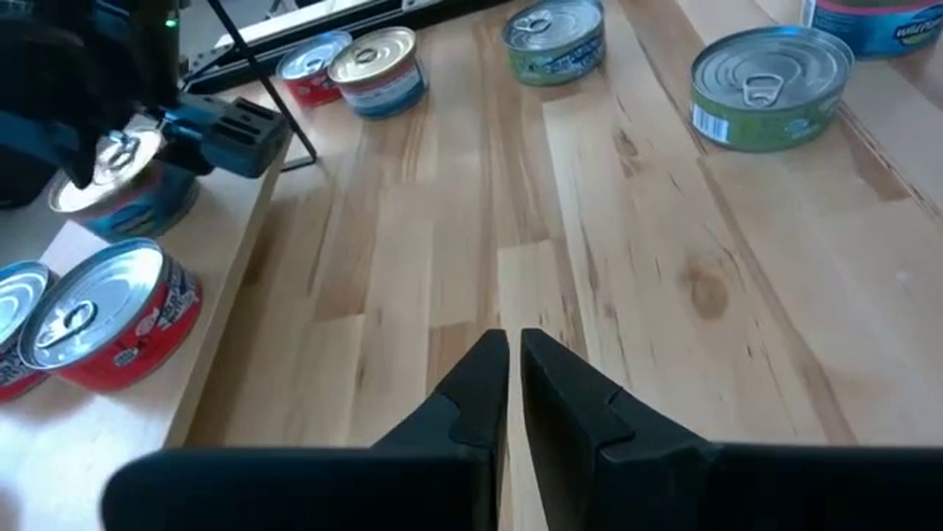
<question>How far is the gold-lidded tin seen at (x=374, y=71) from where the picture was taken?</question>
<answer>Approx. 41.3 cm</answer>
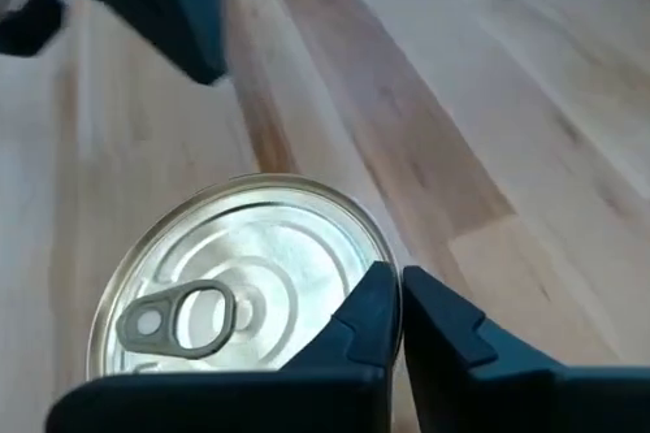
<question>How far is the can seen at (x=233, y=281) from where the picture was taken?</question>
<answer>Approx. 12.1 cm</answer>
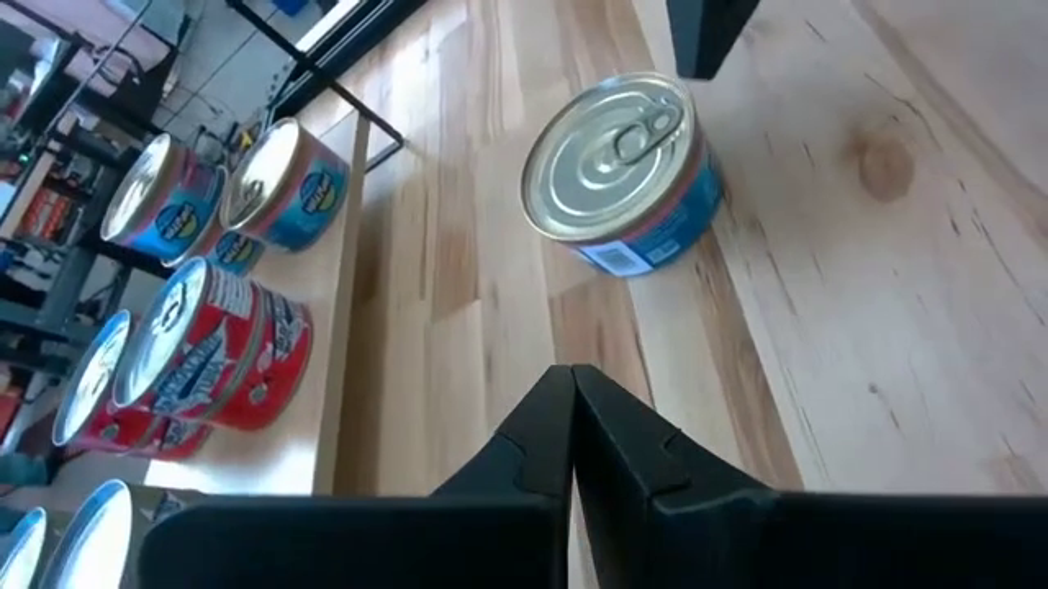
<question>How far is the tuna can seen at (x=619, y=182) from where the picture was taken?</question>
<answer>Approx. 21.4 cm</answer>
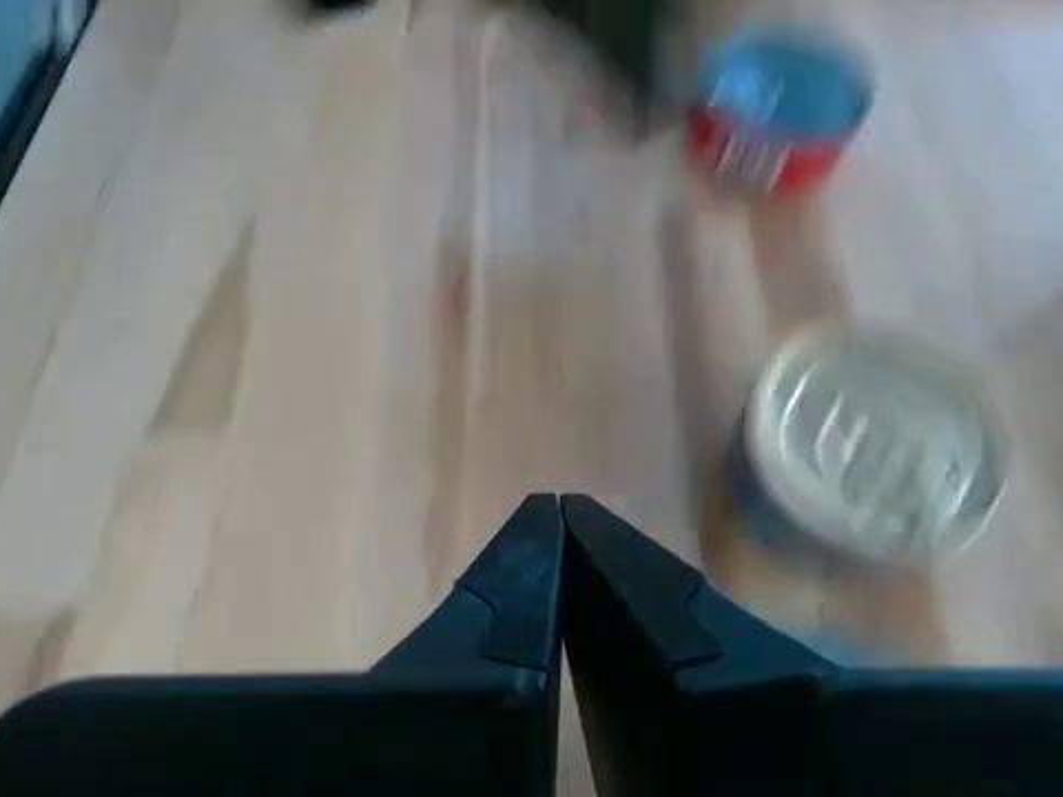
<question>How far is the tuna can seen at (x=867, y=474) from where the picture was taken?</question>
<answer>Approx. 23.5 cm</answer>
